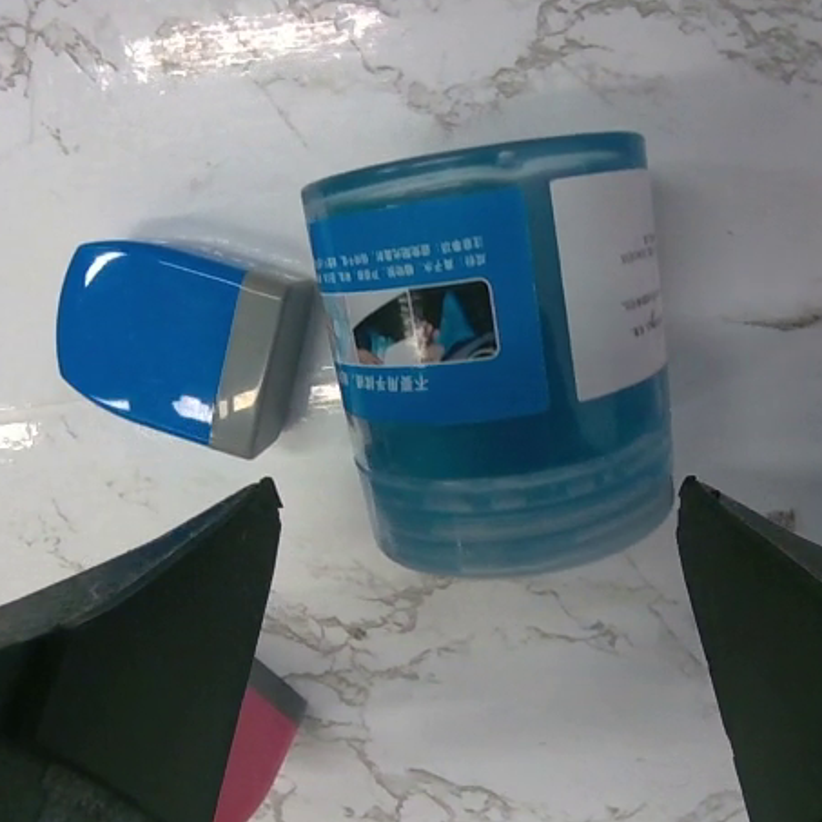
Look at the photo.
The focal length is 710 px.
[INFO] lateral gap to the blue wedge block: Left 0.065 m.
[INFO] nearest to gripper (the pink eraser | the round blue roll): The round blue roll.
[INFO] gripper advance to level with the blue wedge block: 0.033 m.
